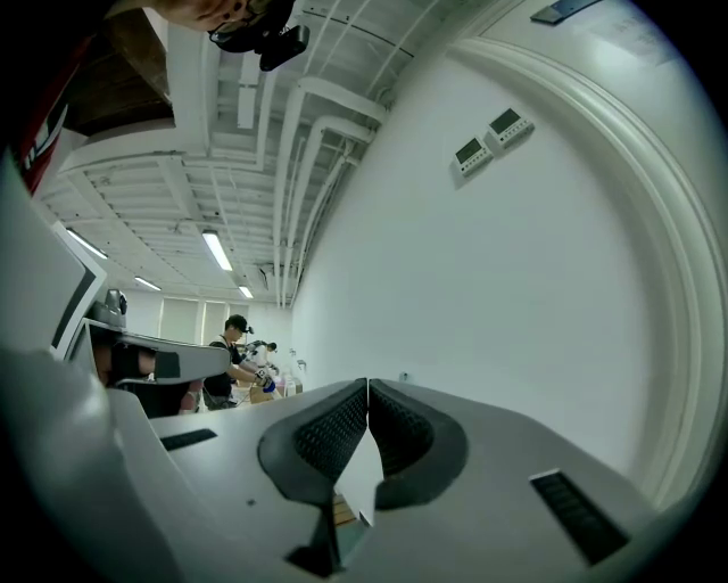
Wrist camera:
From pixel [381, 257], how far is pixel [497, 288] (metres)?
0.470 metres
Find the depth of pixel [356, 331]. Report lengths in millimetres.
847 millimetres
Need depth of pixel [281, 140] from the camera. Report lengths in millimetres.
850 millimetres
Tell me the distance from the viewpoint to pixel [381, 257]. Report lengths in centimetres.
69.3 centimetres
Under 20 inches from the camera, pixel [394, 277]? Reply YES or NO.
NO
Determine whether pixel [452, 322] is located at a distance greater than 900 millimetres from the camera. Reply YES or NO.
NO
